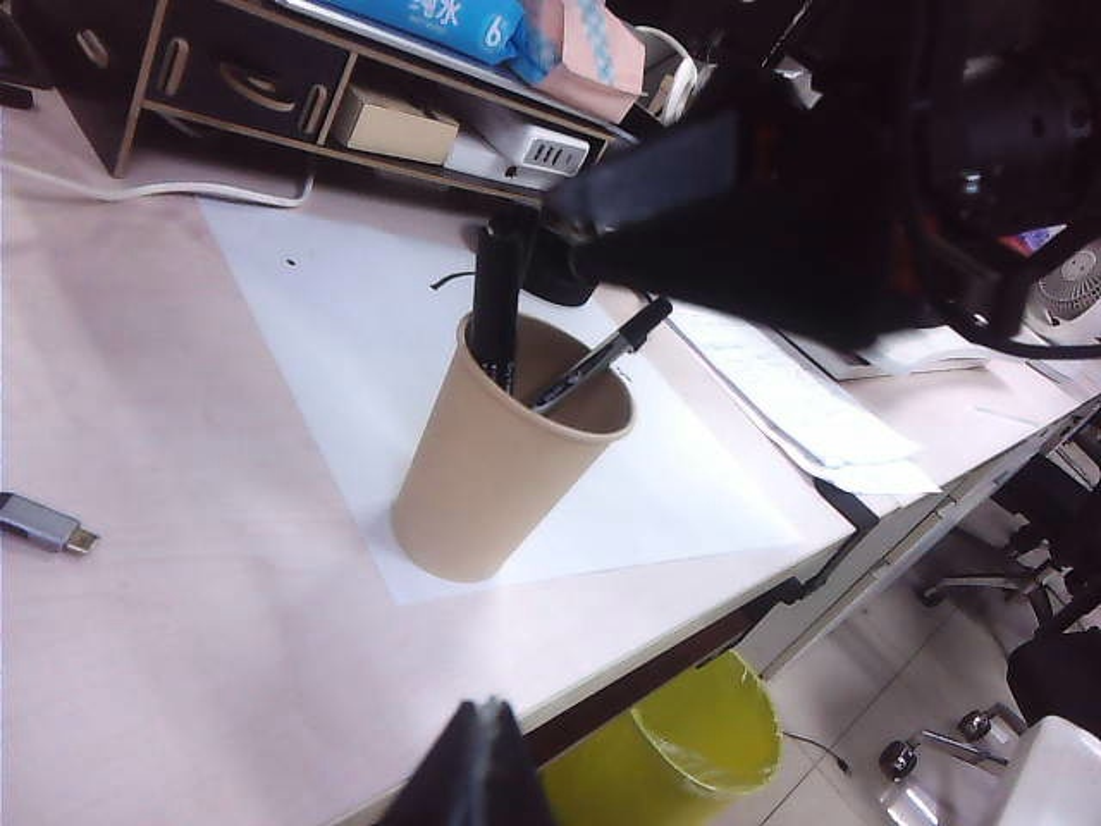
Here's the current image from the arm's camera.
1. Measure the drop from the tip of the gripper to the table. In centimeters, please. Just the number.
14.5
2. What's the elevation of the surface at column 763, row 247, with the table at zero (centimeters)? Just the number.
18.0
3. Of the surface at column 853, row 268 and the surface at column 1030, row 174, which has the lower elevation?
surface at column 853, row 268
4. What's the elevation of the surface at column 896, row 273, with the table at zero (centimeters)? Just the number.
19.4
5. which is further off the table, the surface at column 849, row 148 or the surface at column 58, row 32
surface at column 849, row 148
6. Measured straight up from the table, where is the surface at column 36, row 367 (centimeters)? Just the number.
0.0
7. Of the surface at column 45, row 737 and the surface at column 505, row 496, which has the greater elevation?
surface at column 505, row 496
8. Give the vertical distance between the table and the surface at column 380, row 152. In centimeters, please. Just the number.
4.3
